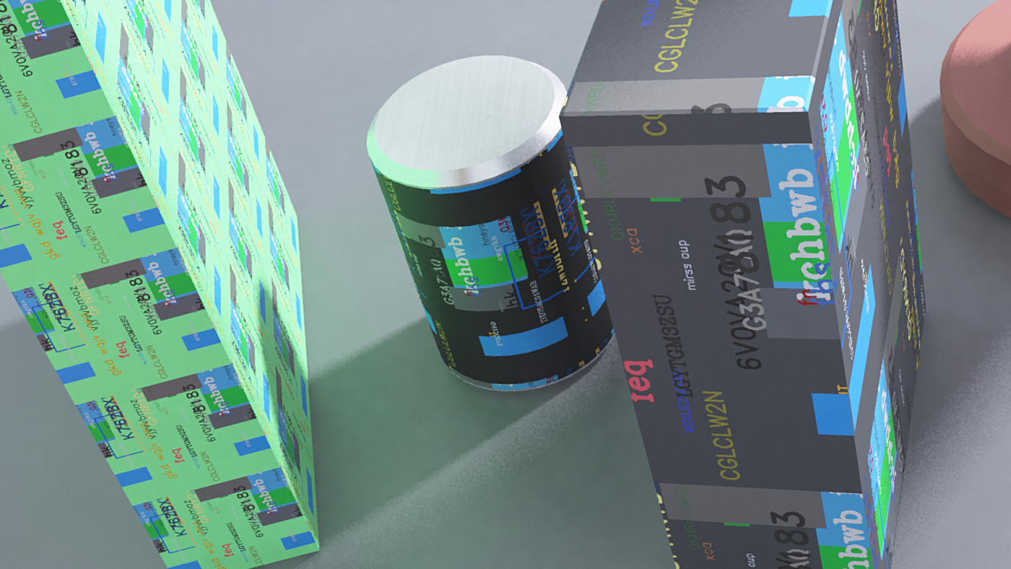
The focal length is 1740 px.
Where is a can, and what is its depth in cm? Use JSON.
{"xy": [492, 221], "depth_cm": 60.6}
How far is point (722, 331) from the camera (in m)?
0.473
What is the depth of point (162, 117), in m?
0.561
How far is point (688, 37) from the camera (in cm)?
44.6
